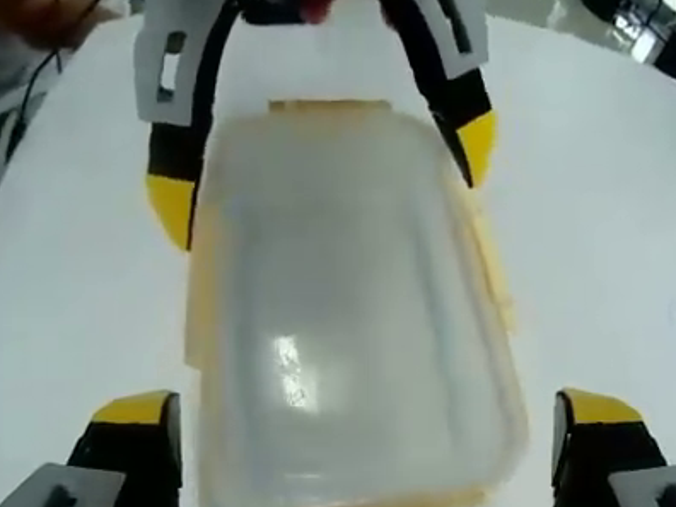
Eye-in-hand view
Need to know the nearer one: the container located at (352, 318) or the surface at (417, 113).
The container located at (352, 318)

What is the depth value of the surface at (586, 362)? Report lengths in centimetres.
18.6 centimetres

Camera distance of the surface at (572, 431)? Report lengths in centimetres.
7.5 centimetres

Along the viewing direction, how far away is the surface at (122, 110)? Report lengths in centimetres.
25.6 centimetres

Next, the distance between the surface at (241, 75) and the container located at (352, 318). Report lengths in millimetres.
229 millimetres

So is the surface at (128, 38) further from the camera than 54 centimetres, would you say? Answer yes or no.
No

